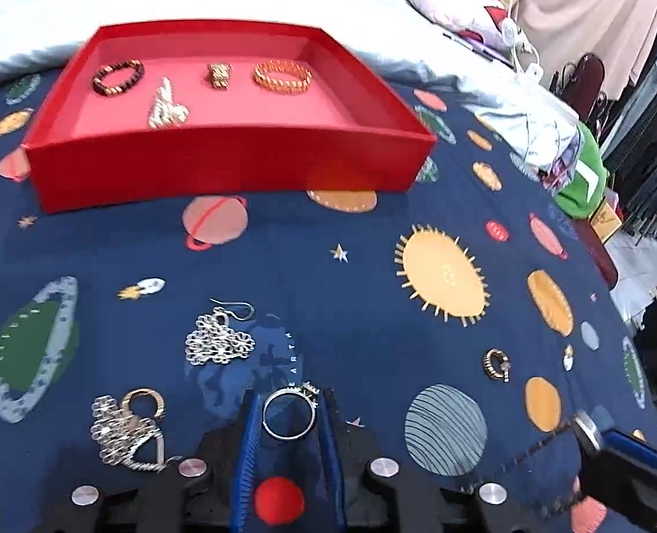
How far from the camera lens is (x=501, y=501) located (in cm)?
5.8

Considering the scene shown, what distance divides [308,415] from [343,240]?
0.337 feet

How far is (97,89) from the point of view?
243mm

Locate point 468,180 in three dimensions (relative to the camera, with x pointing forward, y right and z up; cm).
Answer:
(30.7, 12.9, 8.1)

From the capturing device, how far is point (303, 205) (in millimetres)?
215

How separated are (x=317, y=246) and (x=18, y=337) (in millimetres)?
163

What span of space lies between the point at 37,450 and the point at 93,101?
10.73 inches

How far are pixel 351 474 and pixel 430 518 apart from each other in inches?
0.91

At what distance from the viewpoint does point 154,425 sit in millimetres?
119

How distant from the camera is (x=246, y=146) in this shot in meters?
0.180

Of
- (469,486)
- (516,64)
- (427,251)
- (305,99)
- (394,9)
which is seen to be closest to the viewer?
(469,486)

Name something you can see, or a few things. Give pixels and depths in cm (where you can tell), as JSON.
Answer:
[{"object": "navy planet-print sheet", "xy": [404, 307], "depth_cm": 19.2}, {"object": "silver chain", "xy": [221, 339]}, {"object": "red tray", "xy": [229, 167], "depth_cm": 18.7}, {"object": "silver stone-set ring", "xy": [289, 413]}]

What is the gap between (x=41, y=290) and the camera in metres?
0.134

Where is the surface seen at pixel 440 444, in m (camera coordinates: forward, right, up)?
(0.150, 0.056, -0.083)

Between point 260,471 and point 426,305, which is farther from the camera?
point 426,305

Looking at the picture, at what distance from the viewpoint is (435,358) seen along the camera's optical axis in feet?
0.585

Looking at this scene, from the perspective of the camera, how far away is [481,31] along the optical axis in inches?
32.06

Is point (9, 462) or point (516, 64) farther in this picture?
point (516, 64)
